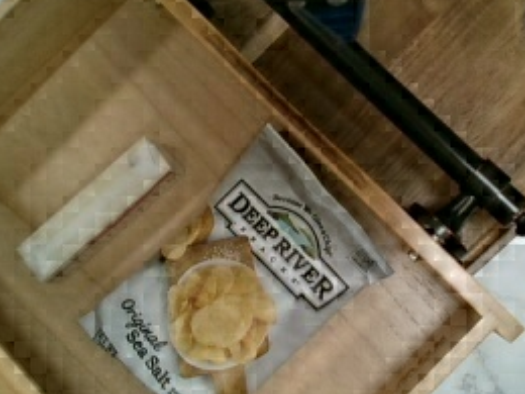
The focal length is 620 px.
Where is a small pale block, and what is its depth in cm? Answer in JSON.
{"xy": [93, 205], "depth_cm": 41.2}
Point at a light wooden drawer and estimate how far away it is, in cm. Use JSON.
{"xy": [85, 83], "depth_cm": 45.7}
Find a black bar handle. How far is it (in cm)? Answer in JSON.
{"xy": [390, 106], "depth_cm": 38.3}
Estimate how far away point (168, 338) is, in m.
0.399
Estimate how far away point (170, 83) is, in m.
0.453
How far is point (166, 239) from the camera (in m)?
0.440
